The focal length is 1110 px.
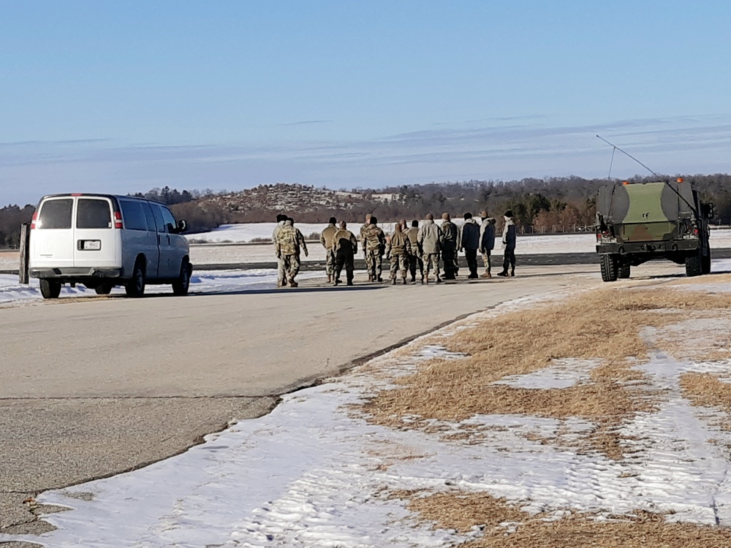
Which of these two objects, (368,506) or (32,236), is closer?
(368,506)

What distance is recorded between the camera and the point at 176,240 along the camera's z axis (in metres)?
24.1

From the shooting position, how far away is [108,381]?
9.64 meters

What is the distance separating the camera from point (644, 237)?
963 inches

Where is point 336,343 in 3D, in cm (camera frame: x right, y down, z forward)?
(-32, 77, 1239)

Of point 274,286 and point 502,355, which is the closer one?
point 502,355

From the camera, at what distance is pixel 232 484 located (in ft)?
18.7

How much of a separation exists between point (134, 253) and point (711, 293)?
34.6ft

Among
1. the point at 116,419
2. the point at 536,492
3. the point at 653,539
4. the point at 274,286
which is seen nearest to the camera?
the point at 653,539

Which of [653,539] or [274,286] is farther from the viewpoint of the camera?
[274,286]

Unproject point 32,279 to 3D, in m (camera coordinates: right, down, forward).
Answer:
(-9.55, 0.16, 31.95)

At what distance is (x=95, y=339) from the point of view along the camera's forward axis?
13219 millimetres

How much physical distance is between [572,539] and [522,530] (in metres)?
0.23

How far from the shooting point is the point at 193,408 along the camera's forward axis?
820cm

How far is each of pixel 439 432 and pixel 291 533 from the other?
2267mm

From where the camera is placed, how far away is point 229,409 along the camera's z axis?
810 centimetres

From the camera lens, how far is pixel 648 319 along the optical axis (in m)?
13.5

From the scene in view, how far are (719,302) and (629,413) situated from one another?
28.9 ft

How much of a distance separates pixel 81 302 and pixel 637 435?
1564 cm

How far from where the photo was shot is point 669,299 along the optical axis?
53.6ft

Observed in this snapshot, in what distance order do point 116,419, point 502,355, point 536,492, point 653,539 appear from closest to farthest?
point 653,539, point 536,492, point 116,419, point 502,355

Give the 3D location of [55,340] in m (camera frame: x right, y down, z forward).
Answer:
(-3.64, 0.79, 13.11)

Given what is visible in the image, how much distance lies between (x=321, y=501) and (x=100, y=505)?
1.06 metres
